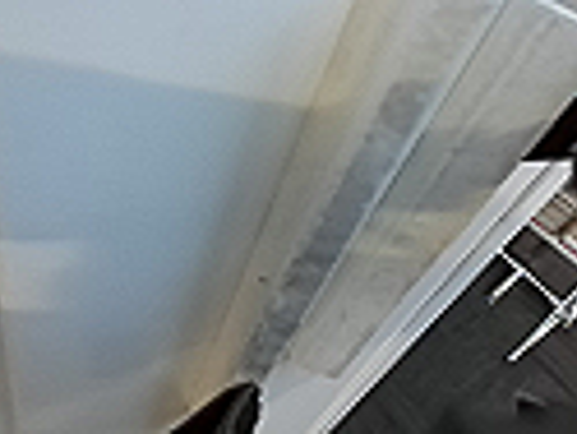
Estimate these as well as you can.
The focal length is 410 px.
Q1. Which one is deeper in the image, the spot at column 473, row 325 or the spot at column 380, row 403?
A1. The spot at column 473, row 325 is the farther one.

Q2. Which one is deeper in the image, the spot at column 491, row 320 or the spot at column 491, row 385?
A2. The spot at column 491, row 320 is the farther one.

Q3. The spot at column 431, row 380 is how far from the camera (feet)? No need to be exact.
A3. Looks like 4 ft.

Q4. How far away does the spot at column 477, row 367 sit from the point where this was shot (feet)? No need to be exact.
A4. 5 ft from the camera.

Q5. Tell me how far into the scene the spot at column 440, row 371 sits, measured from the camera. In feet, please. No need to be exact.
A5. 5 ft.

